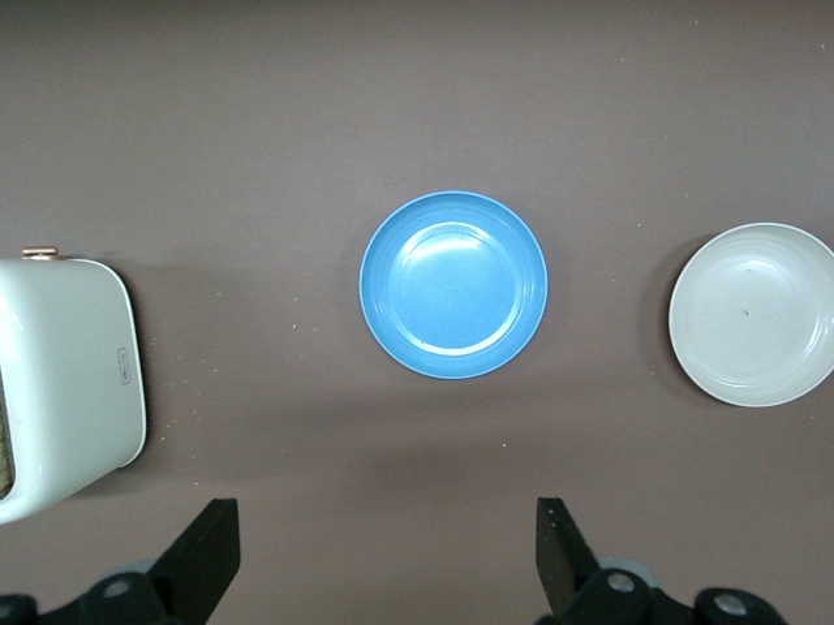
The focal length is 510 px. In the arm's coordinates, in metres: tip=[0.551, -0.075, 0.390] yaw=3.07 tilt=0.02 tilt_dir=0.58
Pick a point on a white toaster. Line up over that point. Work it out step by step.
White toaster: pixel (71, 374)
Spot straight below the gripper: (418, 339)
Offset right in the image ~ -0.303 m
Offset up in the image ~ -0.010 m
Image right, in the arm's axes = (cos(yaw), sin(yaw)) = (cos(3.07), sin(3.07)) = (-0.997, 0.072)
Image up, in the arm's axes = (-sin(yaw), cos(yaw)) = (-0.072, -0.997)
Move = offset right * image right + offset up * image up = -0.303 * (-0.997, 0.072) + (-0.010) * (-0.072, -0.997) = (0.303, -0.012) m
New position = tip + move = (0.551, -0.075) + (0.303, -0.012) = (0.854, -0.087) m
Distance to move = sqrt(0.303**2 + (-0.012)**2) = 0.303 m
Lined up to begin with (within 0.02 m)? 0.303 >= 0.02, so no
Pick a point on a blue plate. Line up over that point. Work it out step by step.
Blue plate: pixel (452, 276)
Spot straight below the gripper: (418, 339)
Offset right in the image ~ 0.039 m
Offset up in the image ~ 0.067 m
Image right, in the arm's axes = (cos(yaw), sin(yaw)) = (cos(3.07), sin(3.07)) = (-0.997, 0.072)
Image up, in the arm's axes = (-sin(yaw), cos(yaw)) = (-0.072, -0.997)
Move = offset right * image right + offset up * image up = 0.039 * (-0.997, 0.072) + 0.067 * (-0.072, -0.997) = (-0.044, -0.064) m
New position = tip + move = (0.551, -0.075) + (-0.044, -0.064) = (0.507, -0.139) m
Distance to move = sqrt((-0.044)**2 + (-0.064)**2) = 0.078 m
Lined up to begin with (within 0.02 m)? 0.078 >= 0.02, so no
